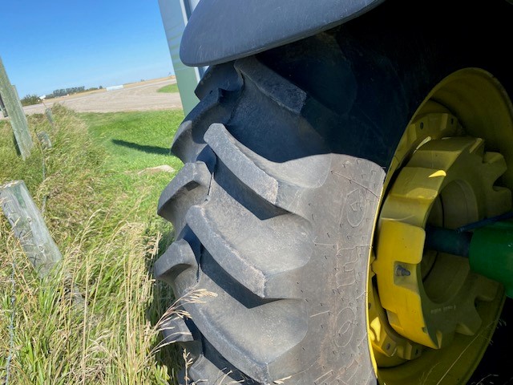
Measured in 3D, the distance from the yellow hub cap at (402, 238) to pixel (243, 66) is 2.1 feet.
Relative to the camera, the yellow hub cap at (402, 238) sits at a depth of 5.6 feet.
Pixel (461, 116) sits 5.8 feet from the camera.
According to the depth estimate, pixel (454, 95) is 5.8 feet from the camera.
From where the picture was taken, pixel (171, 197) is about 5.6 feet away.
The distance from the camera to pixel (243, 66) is 5.4 feet.
